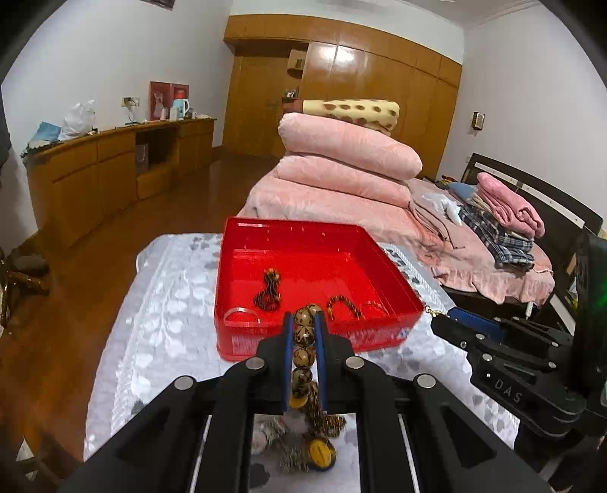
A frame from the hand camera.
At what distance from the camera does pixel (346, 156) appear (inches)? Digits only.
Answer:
35.4
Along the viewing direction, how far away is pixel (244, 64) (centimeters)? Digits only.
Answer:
274.0
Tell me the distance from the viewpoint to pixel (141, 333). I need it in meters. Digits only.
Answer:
0.222
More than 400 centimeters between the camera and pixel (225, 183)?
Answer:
No.
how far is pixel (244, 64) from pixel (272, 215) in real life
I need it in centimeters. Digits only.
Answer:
368.3
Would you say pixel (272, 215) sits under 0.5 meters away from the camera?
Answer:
No.
